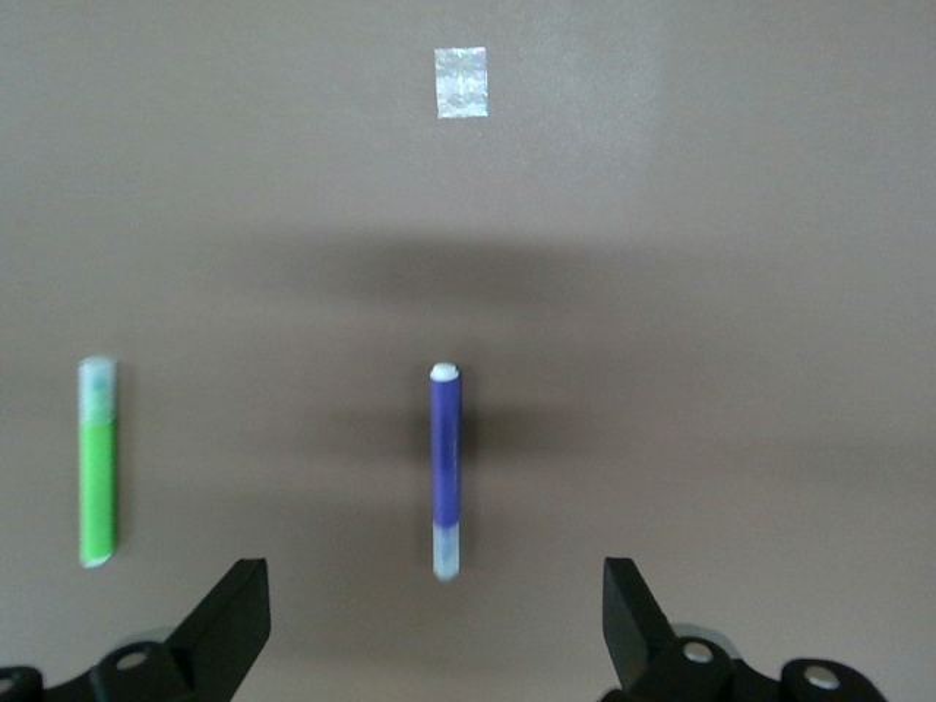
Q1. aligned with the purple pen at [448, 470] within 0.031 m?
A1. Yes

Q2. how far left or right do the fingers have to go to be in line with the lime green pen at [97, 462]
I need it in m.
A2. 0.206 m to the left

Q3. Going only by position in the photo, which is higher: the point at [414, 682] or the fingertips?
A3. The fingertips

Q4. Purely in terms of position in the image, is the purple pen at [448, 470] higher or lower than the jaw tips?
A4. Higher

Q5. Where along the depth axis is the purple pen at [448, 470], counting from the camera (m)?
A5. 0.316 m

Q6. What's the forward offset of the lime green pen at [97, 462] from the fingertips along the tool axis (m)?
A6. 0.158 m

